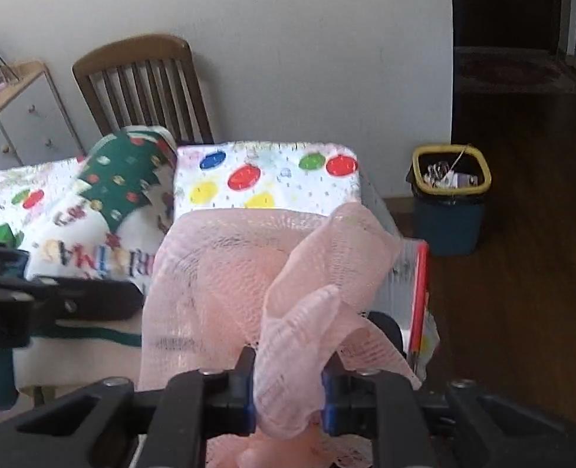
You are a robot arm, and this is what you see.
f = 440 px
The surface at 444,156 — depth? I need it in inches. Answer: 51.9
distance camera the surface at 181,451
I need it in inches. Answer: 2.4
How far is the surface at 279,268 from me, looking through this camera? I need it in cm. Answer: 12.7
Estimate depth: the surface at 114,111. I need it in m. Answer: 1.352
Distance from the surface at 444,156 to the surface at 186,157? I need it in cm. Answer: 95.2
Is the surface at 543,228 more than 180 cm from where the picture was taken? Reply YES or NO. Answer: NO
